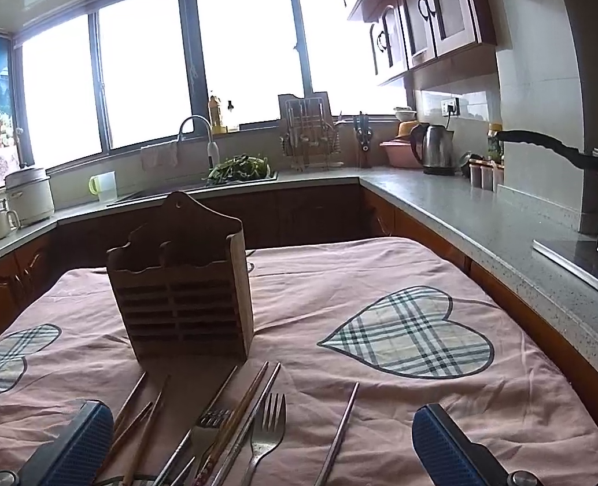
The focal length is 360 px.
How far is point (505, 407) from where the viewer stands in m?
0.254

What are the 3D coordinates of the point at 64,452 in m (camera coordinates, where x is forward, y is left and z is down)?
(0.063, 0.059, 0.051)

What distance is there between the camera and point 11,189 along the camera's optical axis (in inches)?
54.04

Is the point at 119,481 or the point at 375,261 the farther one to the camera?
the point at 375,261

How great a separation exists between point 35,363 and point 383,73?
1911 millimetres

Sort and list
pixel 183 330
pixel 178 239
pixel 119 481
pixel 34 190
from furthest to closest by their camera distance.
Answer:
pixel 34 190
pixel 178 239
pixel 183 330
pixel 119 481

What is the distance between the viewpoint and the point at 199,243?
0.398 metres

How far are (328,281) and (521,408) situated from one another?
350 mm

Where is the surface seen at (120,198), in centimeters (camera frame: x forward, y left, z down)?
(174.0, 94.8, -27.0)

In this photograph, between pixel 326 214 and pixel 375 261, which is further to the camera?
pixel 326 214

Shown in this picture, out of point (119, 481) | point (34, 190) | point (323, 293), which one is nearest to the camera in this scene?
point (119, 481)

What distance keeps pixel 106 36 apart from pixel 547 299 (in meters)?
2.629

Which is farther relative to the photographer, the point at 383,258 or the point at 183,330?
the point at 383,258

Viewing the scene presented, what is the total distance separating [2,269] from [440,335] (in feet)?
4.774

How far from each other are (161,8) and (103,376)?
7.774ft

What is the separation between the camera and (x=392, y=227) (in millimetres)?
1064

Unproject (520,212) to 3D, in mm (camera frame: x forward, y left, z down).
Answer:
(751, -543, -97)

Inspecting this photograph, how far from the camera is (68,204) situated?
6.374 feet

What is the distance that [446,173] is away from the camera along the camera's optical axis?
1447mm

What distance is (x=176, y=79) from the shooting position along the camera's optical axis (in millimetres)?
1995

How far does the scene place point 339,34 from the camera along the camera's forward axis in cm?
196.9

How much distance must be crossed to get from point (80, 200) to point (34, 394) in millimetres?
2008

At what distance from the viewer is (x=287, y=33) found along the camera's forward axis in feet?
6.424
